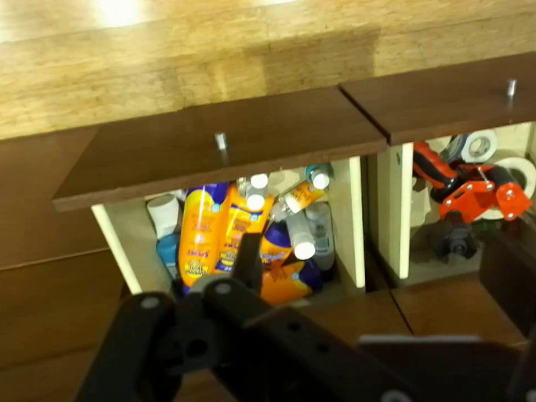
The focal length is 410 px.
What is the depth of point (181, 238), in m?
0.61
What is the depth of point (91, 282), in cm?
64.1
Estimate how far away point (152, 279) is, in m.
0.55
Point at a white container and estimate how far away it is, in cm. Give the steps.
Pixel: (318, 214)
Edge pixels: (316, 202), (328, 270)
Span in pixels = √((328 − 316)² + (270 − 202)²) = 69 px
Actual span ≈ 11.1 cm
Distance from the camera = focal length × actual span / span in pixels = 410 × 11.1 / 69 = 66.0 cm
